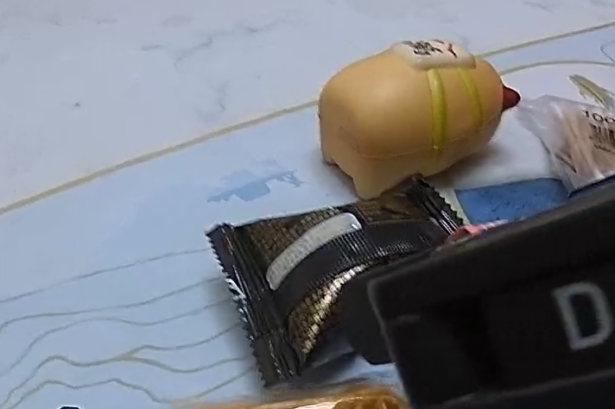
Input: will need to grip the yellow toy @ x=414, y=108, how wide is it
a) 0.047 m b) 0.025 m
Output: a)
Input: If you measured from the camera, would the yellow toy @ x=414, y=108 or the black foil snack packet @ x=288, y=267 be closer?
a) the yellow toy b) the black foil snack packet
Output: b)
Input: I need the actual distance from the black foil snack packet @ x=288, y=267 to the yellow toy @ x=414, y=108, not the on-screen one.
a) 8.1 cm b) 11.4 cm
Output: a)
